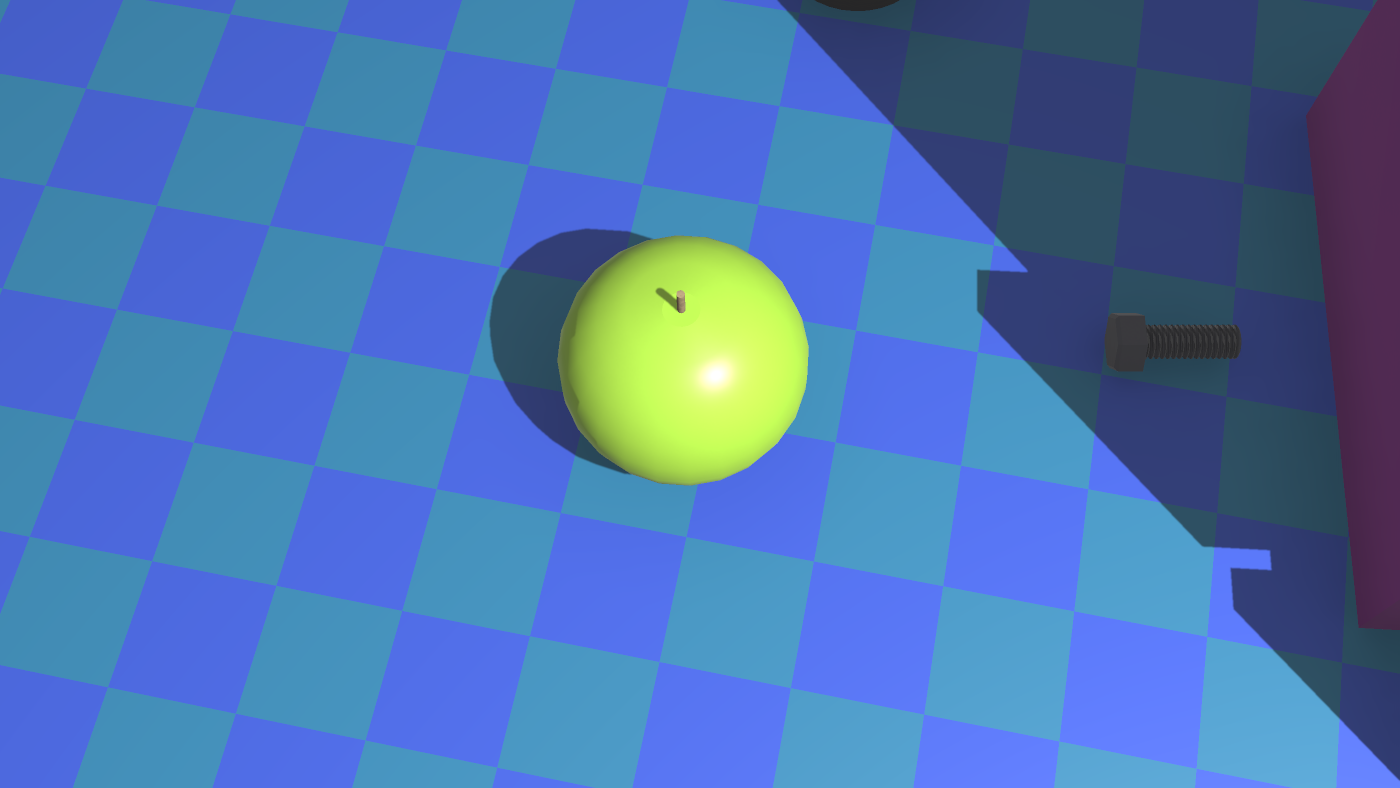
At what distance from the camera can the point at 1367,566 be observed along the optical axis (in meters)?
0.504

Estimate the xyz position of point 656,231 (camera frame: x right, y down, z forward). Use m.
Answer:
(-0.015, -0.058, 0.567)

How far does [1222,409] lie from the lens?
538 millimetres

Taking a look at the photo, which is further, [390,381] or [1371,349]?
[390,381]

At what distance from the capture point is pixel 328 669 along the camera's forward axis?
1.659 ft

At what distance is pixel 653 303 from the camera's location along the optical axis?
1.557ft

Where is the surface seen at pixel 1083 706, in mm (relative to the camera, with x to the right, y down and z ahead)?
(120, 98, 499)

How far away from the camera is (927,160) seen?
57.7cm

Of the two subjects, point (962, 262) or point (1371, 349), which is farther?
point (962, 262)

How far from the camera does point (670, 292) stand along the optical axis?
1.560 feet

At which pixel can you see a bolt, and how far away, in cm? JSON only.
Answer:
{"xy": [1165, 341], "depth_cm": 53.3}

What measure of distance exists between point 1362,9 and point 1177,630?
25.8 centimetres

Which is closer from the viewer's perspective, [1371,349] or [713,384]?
[713,384]

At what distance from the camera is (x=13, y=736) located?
1.635 ft

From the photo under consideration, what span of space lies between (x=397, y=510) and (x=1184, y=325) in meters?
0.270

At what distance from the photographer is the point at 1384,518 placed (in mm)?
492

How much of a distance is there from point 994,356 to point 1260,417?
9.1 cm

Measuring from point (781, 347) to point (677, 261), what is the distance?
0.134 feet
